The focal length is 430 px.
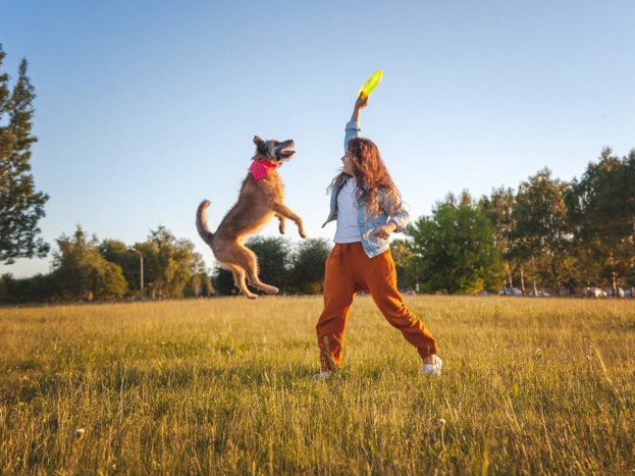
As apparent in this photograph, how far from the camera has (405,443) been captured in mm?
3091

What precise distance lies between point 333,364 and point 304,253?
1362cm

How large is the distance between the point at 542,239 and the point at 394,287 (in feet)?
187

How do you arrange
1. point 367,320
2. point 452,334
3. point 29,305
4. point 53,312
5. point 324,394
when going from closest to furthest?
point 324,394, point 452,334, point 367,320, point 53,312, point 29,305

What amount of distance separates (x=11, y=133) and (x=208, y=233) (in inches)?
965

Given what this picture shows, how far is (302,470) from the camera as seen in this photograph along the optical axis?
281 centimetres

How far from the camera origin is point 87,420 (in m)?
3.68

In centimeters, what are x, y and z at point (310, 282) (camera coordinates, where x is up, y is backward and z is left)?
(-230, -2200, 38)

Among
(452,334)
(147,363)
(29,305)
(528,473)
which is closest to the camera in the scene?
(528,473)

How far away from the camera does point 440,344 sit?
24.9ft

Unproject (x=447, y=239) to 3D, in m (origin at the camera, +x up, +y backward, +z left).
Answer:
(-0.13, -53.01, -15.94)

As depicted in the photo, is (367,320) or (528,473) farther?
(367,320)

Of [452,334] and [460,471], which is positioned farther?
[452,334]

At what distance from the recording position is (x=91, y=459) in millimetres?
2951

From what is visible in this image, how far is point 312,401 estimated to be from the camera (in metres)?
4.10

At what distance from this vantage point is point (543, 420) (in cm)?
339

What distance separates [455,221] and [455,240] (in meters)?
2.25

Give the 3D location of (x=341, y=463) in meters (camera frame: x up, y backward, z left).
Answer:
(-1.45, -2.77, -0.16)

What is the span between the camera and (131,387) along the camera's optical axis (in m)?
4.74

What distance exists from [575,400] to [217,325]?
865cm

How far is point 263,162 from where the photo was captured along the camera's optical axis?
377 cm

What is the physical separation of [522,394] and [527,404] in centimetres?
23

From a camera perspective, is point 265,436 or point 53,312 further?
point 53,312
